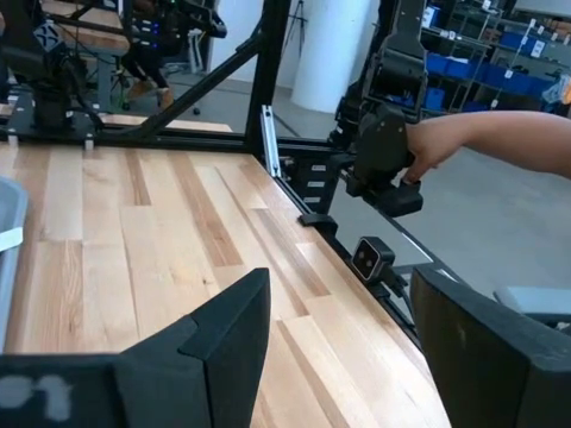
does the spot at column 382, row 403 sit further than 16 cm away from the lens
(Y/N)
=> Y.
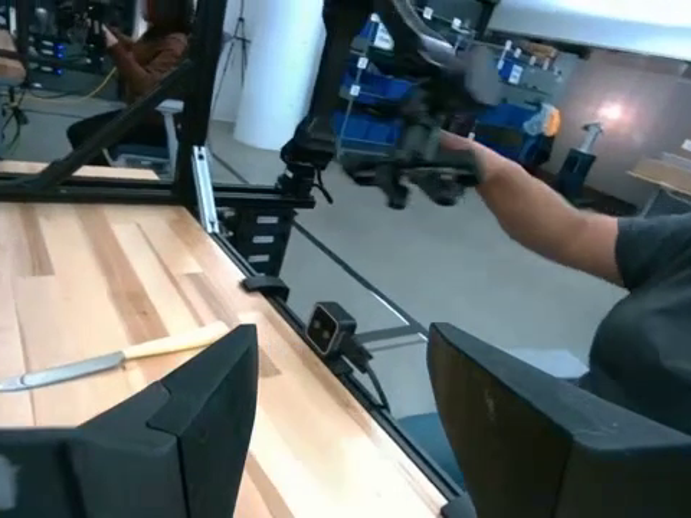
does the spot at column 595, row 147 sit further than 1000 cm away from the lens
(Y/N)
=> N.
